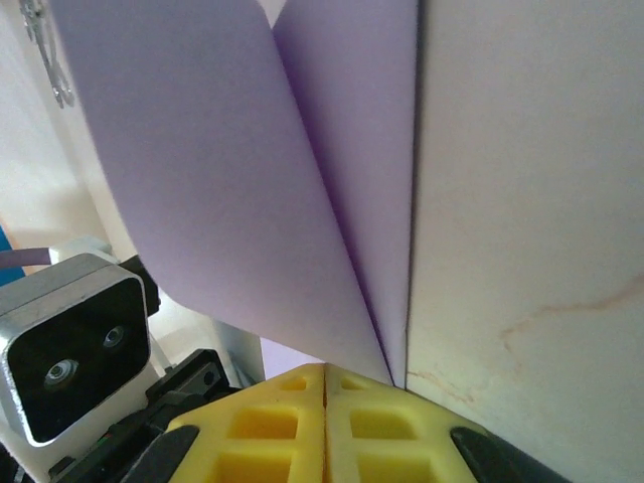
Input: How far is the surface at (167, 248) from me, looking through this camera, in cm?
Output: 6.9 centimeters
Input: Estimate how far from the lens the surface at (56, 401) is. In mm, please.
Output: 111 millimeters
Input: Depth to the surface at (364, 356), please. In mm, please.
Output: 76 millimeters
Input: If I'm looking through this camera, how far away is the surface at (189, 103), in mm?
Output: 64 millimeters
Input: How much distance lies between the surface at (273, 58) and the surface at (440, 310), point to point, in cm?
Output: 4.9 centimeters
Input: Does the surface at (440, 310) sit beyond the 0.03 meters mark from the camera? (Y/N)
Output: Y
